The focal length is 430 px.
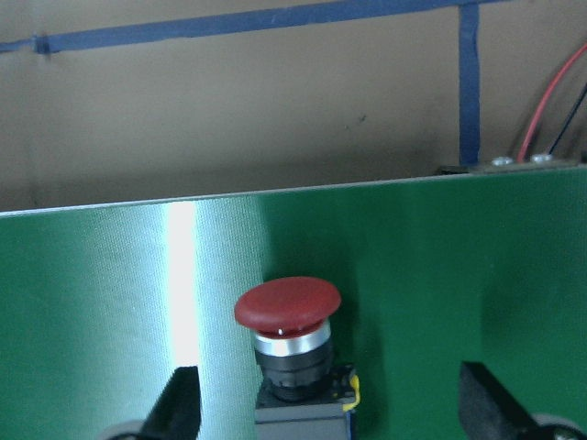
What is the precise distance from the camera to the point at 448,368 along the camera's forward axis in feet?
0.567

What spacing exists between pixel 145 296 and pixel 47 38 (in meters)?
0.172

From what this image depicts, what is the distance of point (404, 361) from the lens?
0.573 ft

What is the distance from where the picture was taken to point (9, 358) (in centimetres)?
20.0

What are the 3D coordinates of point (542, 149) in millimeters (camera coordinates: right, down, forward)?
(128, -36, 220)

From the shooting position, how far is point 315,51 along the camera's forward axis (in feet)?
0.752

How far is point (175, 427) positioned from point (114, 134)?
18.6cm

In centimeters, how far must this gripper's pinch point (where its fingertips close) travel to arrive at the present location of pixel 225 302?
5.2

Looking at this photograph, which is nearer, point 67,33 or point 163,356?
point 163,356

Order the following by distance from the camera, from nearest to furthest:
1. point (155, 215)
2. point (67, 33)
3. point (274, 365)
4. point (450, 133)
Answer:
point (274, 365) < point (155, 215) < point (450, 133) < point (67, 33)

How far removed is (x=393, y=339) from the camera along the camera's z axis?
0.174 meters

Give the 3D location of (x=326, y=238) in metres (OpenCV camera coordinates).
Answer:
(0.013, 0.008, 0.172)

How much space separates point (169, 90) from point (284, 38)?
0.071 m

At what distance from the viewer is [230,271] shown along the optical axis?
17.9cm

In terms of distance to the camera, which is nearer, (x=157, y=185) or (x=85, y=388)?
(x=85, y=388)

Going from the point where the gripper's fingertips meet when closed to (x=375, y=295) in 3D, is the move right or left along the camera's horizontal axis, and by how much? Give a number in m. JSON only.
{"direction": "right", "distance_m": 0.021}

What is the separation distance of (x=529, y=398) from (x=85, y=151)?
0.260 metres

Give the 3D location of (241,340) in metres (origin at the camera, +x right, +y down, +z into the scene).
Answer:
(-0.023, 0.052, 0.183)

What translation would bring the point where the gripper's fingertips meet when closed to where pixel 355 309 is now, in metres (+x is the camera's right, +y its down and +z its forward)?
(0.013, -0.021, 0.015)

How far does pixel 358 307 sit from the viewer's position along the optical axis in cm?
17.4

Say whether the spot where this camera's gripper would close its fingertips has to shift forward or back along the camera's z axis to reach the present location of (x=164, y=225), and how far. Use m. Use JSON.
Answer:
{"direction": "forward", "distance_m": 0.020}

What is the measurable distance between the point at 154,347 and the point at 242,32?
0.553 ft

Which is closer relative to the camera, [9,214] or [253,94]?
[9,214]

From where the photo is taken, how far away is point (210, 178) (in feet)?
0.806

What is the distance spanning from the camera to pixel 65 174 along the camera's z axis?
257mm

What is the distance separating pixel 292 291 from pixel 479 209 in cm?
7.8

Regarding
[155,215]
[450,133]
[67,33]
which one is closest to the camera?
[155,215]
